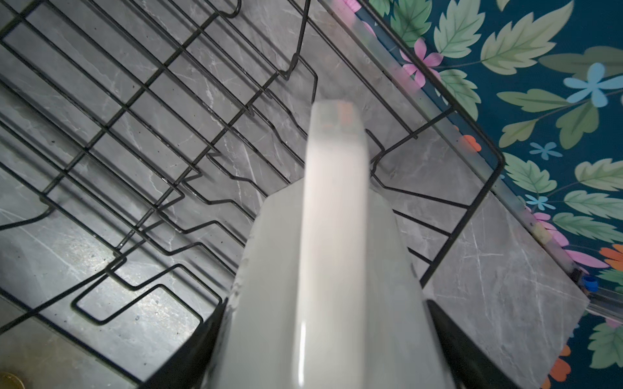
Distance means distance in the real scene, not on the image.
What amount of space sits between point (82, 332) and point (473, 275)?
17.93 inches

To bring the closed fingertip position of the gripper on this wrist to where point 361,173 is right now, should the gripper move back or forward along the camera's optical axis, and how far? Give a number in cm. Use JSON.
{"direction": "back", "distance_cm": 4.0}

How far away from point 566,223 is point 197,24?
53.4cm

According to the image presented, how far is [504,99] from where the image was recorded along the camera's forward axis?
0.244 meters

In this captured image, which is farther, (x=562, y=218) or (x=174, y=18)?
(x=562, y=218)

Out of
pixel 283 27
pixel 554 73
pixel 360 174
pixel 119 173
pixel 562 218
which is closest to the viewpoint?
pixel 360 174

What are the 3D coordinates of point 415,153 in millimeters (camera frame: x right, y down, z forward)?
(117, -41, 287)

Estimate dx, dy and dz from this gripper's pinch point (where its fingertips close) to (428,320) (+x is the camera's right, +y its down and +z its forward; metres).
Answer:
(0.030, -0.015, -0.033)

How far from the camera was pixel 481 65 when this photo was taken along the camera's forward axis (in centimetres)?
23.5

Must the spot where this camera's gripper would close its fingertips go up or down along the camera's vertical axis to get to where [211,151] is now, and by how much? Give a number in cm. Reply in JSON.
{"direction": "up", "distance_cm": 8.8}

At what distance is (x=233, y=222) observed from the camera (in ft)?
0.802

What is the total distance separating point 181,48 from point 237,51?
0.056 m

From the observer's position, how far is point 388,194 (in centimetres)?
28.0

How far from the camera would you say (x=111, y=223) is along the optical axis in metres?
0.222

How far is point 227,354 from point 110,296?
268mm

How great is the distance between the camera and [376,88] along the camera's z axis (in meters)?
0.278

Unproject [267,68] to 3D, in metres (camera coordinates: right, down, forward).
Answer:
(-0.068, -0.130, 0.252)

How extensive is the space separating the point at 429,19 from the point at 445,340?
11.09 inches

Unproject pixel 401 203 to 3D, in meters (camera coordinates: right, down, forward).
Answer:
(0.097, 0.019, 0.283)

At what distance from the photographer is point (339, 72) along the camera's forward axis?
26.9 centimetres

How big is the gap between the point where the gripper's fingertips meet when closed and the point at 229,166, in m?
0.198

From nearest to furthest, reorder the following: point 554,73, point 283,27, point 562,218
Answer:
point 554,73
point 283,27
point 562,218

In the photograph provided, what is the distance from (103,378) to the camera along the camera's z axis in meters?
0.221

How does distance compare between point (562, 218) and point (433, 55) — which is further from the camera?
point (562, 218)

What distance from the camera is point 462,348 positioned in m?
0.068

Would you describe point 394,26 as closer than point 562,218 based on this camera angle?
Yes

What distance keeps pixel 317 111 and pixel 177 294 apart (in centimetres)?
26.3
